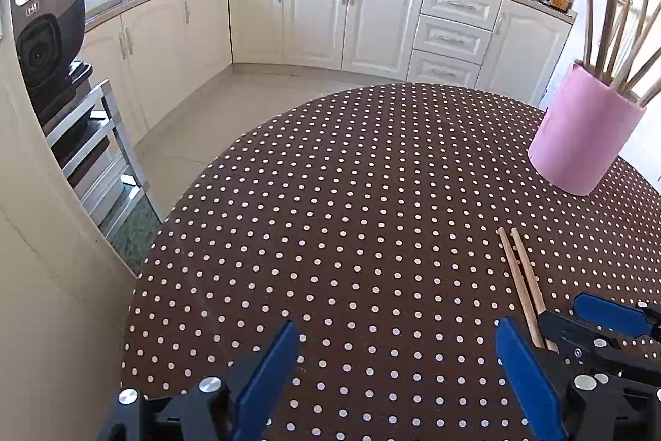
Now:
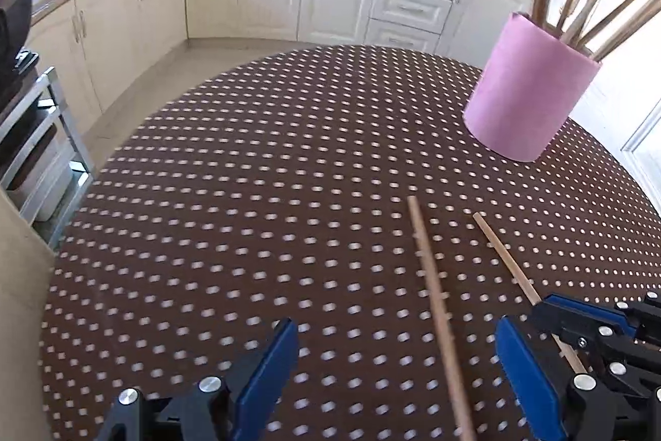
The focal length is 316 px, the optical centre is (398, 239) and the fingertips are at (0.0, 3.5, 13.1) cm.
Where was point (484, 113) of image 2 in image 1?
[549, 155]
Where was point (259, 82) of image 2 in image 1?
[332, 117]
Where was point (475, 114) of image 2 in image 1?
[540, 154]
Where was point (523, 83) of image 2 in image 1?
[582, 130]
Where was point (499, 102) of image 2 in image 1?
[562, 144]
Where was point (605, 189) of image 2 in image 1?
[648, 218]
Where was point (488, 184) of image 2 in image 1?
[553, 216]
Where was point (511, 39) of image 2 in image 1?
[571, 90]
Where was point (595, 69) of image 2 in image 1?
[640, 113]
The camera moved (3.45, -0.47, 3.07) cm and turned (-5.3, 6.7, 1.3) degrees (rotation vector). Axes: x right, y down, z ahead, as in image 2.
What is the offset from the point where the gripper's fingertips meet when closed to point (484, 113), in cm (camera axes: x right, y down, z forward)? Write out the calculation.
In image 1: (549, 155)
Lens distortion: too large to triangulate
Estimated depth ≈ 21.8 cm
Right of the camera ≈ 6.5 cm
Down from the camera ≈ -9.4 cm
From the fingertips = (right, down, depth) - fingertips = (6.5, -9.4, 21.8) - (0.0, 3.5, 13.1) = (6.5, -12.9, 8.7) cm
Would the fingertips close on that exact spot? no
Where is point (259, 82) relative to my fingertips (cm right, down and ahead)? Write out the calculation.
In image 1: (332, 117)
Lens distortion: too large to triangulate
Estimated depth ≈ 22.2 cm
Right of the camera ≈ -11.6 cm
Down from the camera ≈ -13.1 cm
From the fingertips = (right, down, depth) - fingertips = (-11.6, -13.1, 22.2) - (0.0, 3.5, 13.1) = (-11.6, -16.6, 9.1) cm
Would the fingertips close on that exact spot? no
